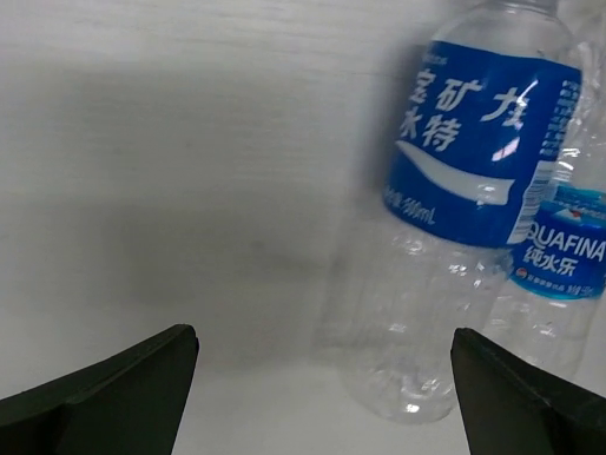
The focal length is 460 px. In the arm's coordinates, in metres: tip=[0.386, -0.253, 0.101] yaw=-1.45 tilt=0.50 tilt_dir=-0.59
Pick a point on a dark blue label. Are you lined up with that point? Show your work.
Dark blue label: pixel (480, 150)
Going straight down, the gripper lands at: (269, 238)
Gap right in the image ≈ 0.067 m
Gap up in the image ≈ 0.048 m
Image right, in the arm's axes = (cos(yaw), sin(yaw)) = (cos(-1.45), sin(-1.45)) = (0.121, -0.993)
Image up, in the arm's axes = (-sin(yaw), cos(yaw)) = (0.993, 0.121)
Move = gap right · image right + gap up · image up = 0.067 · (0.121, -0.993) + 0.048 · (0.993, 0.121) = (0.056, -0.061) m
Target = tip + move = (0.386, -0.253) + (0.056, -0.061) = (0.442, -0.314) m
Length of the move = √(0.056² + (-0.061)²) = 0.083 m
Lined up (within 0.02 m)? 0.083 ≥ 0.02, so no
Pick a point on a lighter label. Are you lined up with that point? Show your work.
Lighter label: pixel (575, 249)
Going straight down, the gripper lands at: (269, 238)
Gap right in the image ≈ 0.124 m
Gap up in the image ≈ 0.001 m
Image right, in the arm's axes = (cos(yaw), sin(yaw)) = (cos(-1.45), sin(-1.45)) = (0.121, -0.993)
Image up, in the arm's axes = (-sin(yaw), cos(yaw)) = (0.993, 0.121)
Move = gap right · image right + gap up · image up = 0.124 · (0.121, -0.993) + 0.001 · (0.993, 0.121) = (0.016, -0.123) m
Target = tip + move = (0.386, -0.253) + (0.016, -0.123) = (0.402, -0.376) m
Length of the move = √(0.016² + (-0.123)²) = 0.124 m
Lined up (within 0.02 m)? 0.124 ≥ 0.02, so no
